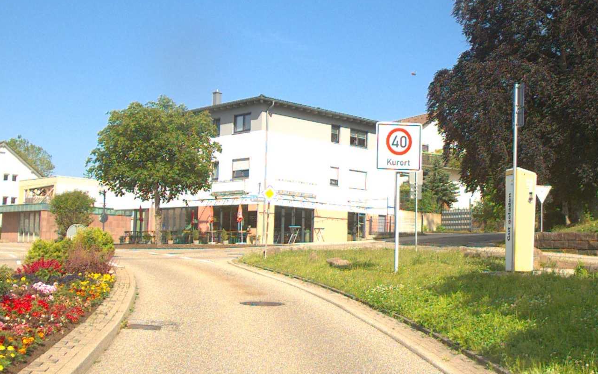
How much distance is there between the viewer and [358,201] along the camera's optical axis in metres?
54.0

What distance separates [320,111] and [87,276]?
126 feet

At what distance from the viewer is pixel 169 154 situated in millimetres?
44848

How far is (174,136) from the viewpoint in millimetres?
42131

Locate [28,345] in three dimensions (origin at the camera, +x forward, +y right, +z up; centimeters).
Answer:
(722, -258, -144)

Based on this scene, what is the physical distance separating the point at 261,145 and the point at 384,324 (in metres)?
38.3

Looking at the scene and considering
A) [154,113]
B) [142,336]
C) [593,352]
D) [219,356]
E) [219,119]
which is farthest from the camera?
[219,119]

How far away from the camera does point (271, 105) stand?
48.8 metres

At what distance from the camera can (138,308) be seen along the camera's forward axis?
12686 mm

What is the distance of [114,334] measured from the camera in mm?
9299

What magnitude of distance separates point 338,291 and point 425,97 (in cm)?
2651

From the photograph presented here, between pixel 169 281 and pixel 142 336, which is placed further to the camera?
pixel 169 281

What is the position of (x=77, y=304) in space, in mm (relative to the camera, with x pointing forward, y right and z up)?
(10806, -3162, -1591)

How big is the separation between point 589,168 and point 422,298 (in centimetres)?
2470

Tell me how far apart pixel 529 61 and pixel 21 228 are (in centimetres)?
5374

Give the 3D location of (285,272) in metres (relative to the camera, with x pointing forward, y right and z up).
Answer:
(20.70, -0.37, -2.23)

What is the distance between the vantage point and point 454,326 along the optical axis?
9190 mm

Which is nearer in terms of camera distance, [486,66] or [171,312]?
[171,312]

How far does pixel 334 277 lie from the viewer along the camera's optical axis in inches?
676

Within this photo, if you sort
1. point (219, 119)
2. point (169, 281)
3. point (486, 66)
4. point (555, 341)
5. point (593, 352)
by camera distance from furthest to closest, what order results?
point (219, 119), point (486, 66), point (169, 281), point (555, 341), point (593, 352)

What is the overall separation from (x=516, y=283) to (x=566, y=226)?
25.8m

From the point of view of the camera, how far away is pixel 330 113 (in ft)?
170

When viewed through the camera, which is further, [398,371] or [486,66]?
[486,66]
